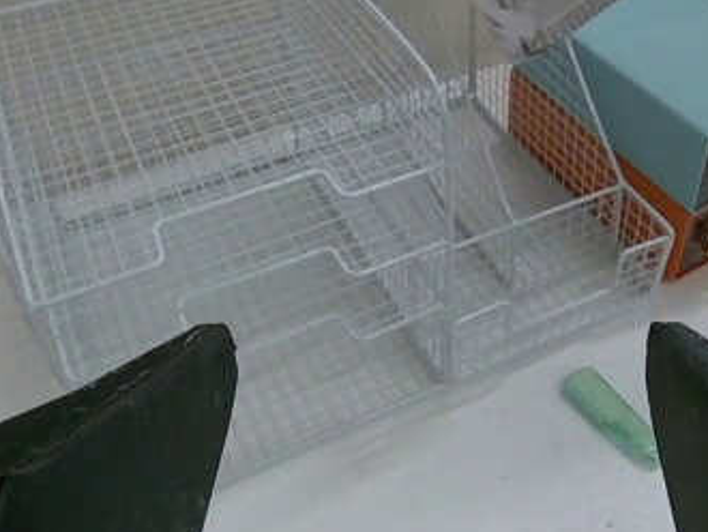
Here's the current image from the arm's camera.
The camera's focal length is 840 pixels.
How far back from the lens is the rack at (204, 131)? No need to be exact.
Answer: 78 centimeters
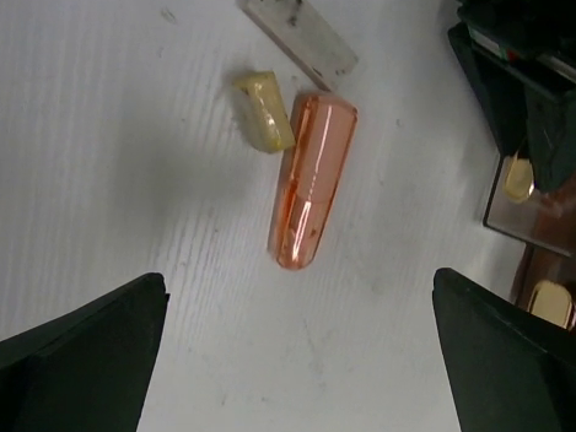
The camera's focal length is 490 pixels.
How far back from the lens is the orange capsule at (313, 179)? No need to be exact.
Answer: 23 centimeters
